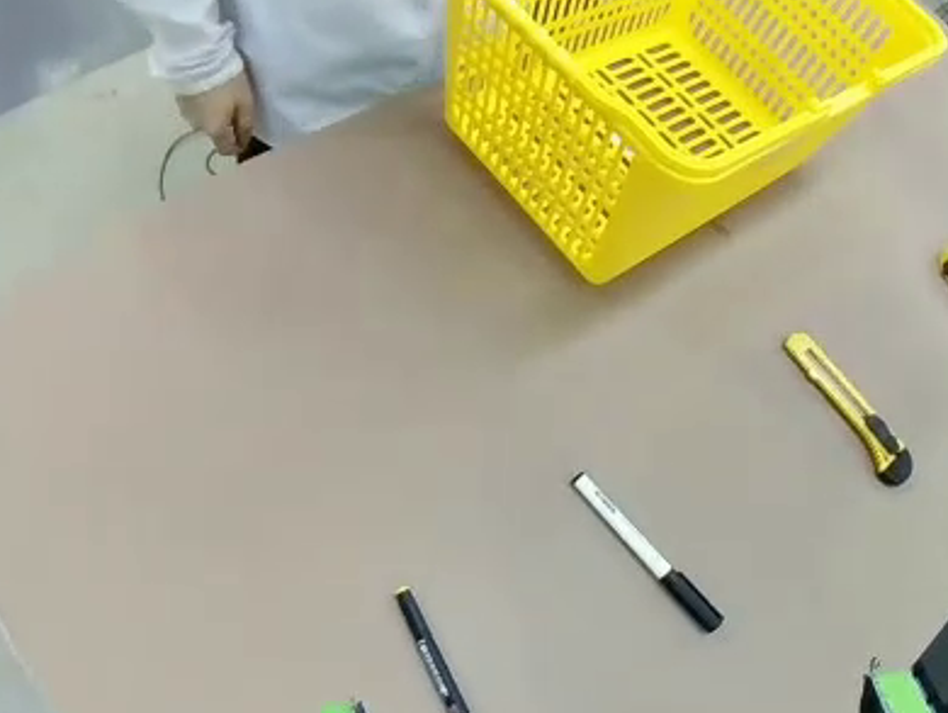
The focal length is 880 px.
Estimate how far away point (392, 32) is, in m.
0.773
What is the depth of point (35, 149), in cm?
151.6
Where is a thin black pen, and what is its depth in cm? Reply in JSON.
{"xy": [446, 687], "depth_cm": 50.3}
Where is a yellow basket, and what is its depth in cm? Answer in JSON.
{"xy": [676, 49], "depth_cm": 77.2}
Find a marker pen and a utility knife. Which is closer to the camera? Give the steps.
Marker pen: at (650, 551), depth ≈ 57.5 cm
Utility knife: at (847, 405), depth ≈ 66.5 cm
Depths: 57.5 < 66.5
Answer: marker pen
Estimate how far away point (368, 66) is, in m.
0.803
